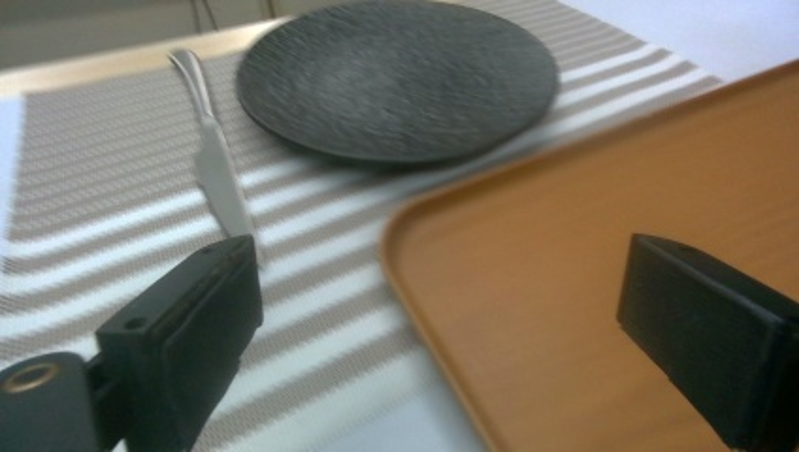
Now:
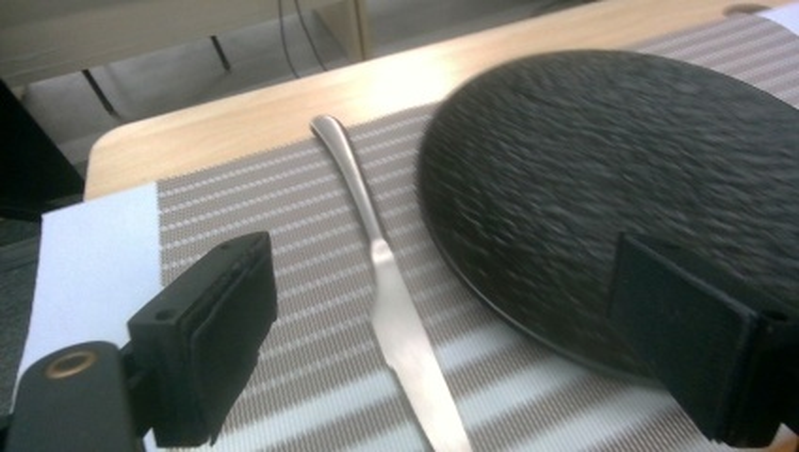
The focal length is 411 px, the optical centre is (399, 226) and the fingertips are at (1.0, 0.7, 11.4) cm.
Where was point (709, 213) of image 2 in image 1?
[455, 90]
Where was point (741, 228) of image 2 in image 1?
[473, 96]
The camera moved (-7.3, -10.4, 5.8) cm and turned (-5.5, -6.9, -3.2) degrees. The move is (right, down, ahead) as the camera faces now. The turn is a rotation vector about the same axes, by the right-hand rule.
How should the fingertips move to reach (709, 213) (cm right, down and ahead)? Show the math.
Match in image 1: (455, 90)
Lens distortion: small
With the camera's turn undone = (455, 90) rotated by (5.5, 6.9, 3.2) degrees = (519, 45)
Shift in x = 519 - 709 = -190 px
Pixels from centre = 519 - 399 = 120 px
Depth = (focal length × move right - pixels from centre × move ahead) / shift = (411 × (-7.3) - 120 × 5.8) / (-190) = (-3000.3 - 696) / (-190) = -3696.3 / (-190) = 19.5 cm
Right of the camera ≈ 14.9 cm
Down from the camera ≈ -0.6 cm
Offset = (right, down, depth) - fingertips = (14.9, -0.6, 19.5) - (1.0, 0.7, 11.4) = (13.9, -1.3, 8.1) cm
Would the fingertips close on that exact spot? no
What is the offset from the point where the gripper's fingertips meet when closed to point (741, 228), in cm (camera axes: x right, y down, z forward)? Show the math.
Match in image 1: (473, 96)
Lens distortion: small
With the camera's turn undone = (473, 96) rotated by (5.5, 6.9, 3.2) degrees = (538, 52)
Shift in x = 538 - 741 = -203 px
Pixels from centre = 538 - 399 = 139 px
Depth = (focal length × move right - pixels from centre × move ahead) / shift = (411 × (-7.3) - 139 × 5.8) / (-203) = (-3000.3 - 806.2) / (-203) = -3806.5 / (-203) = 18.8 cm
Right of the camera ≈ 15.8 cm
Down from the camera ≈ 0.1 cm
Offset = (right, down, depth) - fingertips = (15.8, 0.1, 18.8) - (1.0, 0.7, 11.4) = (14.8, -0.6, 7.4) cm
Would the fingertips close on that exact spot? no
